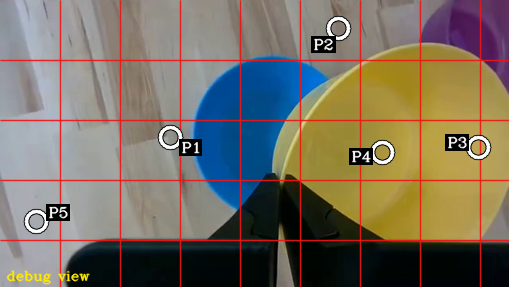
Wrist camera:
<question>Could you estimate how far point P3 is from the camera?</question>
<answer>129 millimetres.</answer>
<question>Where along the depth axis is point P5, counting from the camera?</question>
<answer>210 millimetres.</answer>
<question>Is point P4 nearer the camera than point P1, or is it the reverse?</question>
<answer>Point P4.</answer>
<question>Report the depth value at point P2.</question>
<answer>245 millimetres.</answer>
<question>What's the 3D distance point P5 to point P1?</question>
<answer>128 millimetres.</answer>
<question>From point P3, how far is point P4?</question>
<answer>45 millimetres.</answer>
